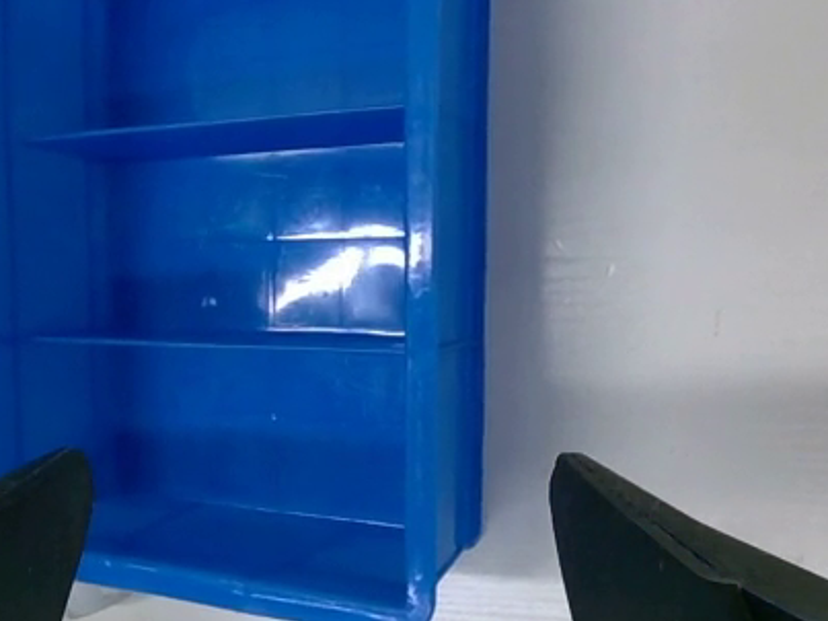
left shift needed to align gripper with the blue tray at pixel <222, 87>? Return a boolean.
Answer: True
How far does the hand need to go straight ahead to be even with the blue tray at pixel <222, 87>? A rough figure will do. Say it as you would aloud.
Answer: Twenty-four centimetres
